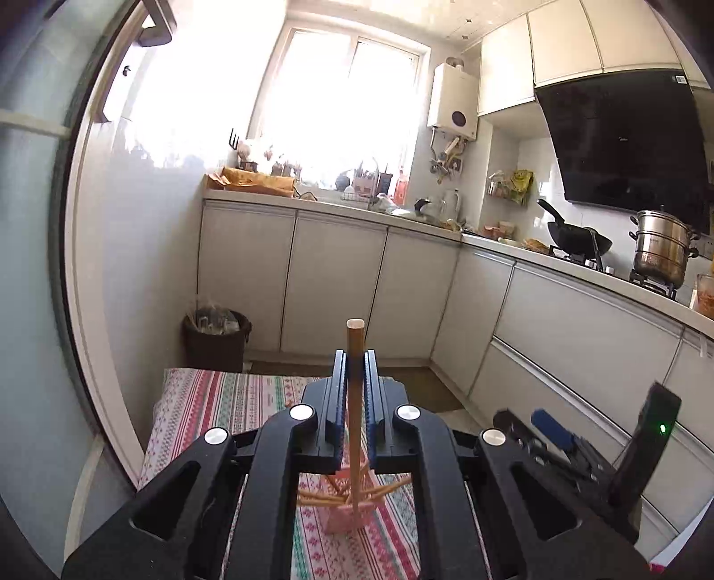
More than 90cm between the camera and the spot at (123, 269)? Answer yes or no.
no

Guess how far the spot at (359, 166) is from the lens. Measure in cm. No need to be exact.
160

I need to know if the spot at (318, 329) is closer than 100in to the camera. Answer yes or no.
yes

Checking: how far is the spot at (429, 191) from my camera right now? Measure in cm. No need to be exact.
173

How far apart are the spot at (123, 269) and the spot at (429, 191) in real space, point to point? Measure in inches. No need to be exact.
69

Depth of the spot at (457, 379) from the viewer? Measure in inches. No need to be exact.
48

